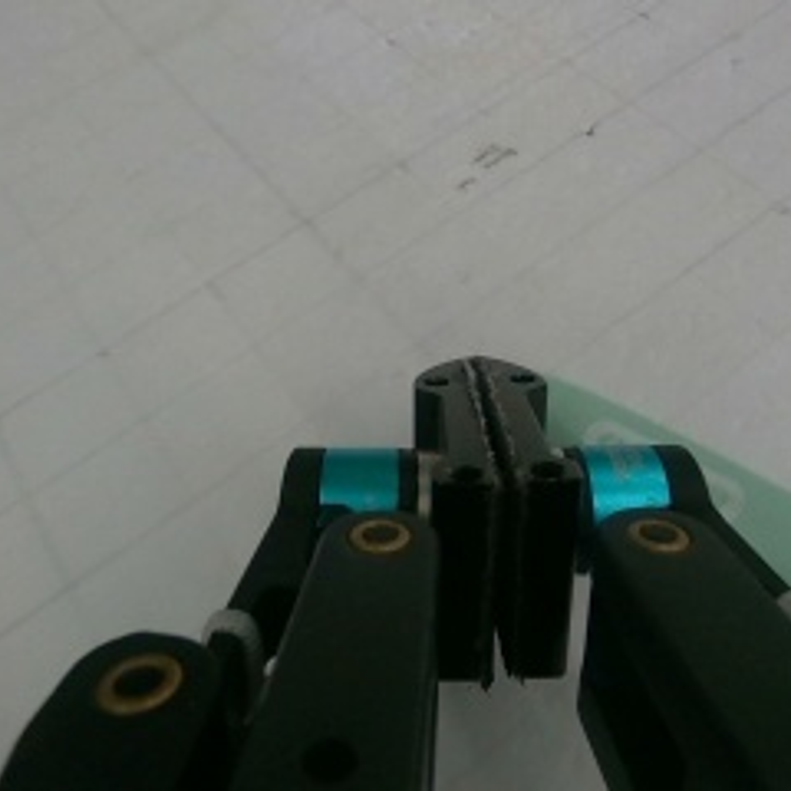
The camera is 10.8 centimeters above the work surface.
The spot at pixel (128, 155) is 0.0 centimeters above the work surface.
